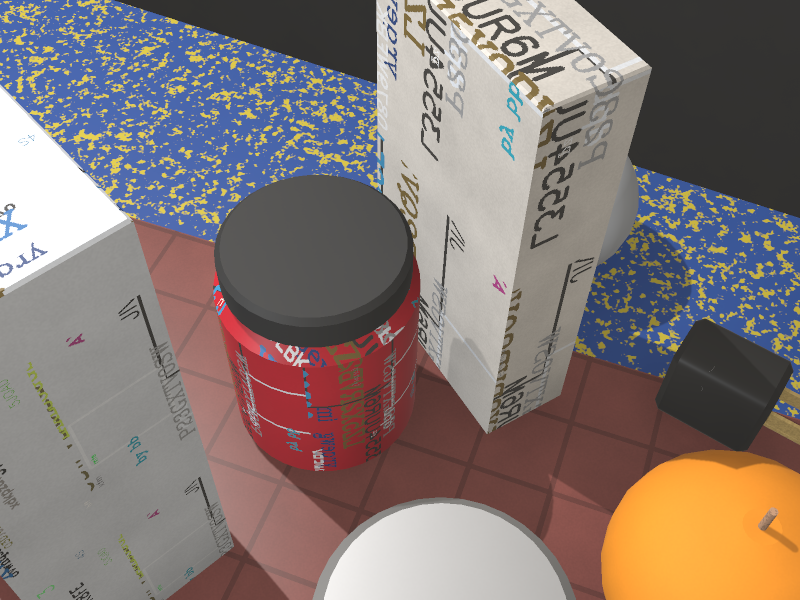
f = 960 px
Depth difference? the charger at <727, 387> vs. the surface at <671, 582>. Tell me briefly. Estimated 7.1 cm.
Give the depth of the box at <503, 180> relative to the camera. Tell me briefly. 27.7 cm.
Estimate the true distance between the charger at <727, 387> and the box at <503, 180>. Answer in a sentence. I'd say 13.2 cm.
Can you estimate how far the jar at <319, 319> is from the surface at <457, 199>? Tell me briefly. Straight line: 6.1 cm.
